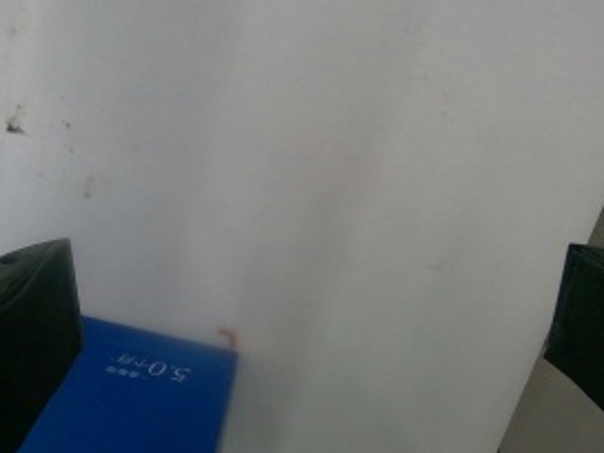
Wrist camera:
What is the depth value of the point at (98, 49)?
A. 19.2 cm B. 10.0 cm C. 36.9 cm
A

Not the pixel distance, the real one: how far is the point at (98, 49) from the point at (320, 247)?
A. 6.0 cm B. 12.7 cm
B

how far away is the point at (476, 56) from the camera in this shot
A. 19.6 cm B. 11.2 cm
A

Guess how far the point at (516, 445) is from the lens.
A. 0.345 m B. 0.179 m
A

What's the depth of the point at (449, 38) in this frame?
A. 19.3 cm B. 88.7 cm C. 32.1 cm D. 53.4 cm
A

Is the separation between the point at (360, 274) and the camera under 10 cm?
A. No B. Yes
A

